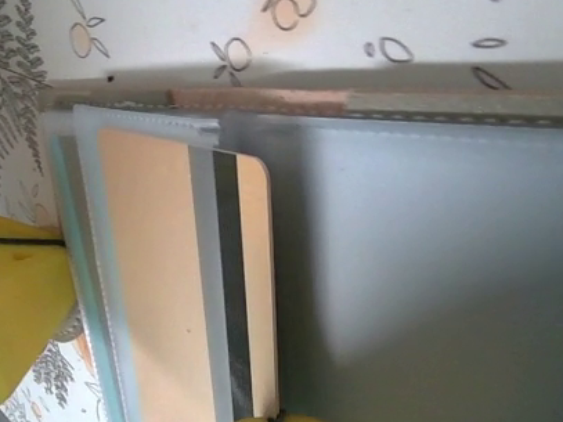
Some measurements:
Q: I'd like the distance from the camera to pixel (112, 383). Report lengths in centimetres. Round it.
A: 15 centimetres
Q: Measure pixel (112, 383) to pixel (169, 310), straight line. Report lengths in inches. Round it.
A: 2 inches
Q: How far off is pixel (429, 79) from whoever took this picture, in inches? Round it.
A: 3 inches
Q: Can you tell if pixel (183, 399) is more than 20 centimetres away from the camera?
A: no
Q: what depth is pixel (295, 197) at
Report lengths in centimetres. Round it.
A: 9 centimetres
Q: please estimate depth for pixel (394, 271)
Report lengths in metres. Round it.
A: 0.08 metres
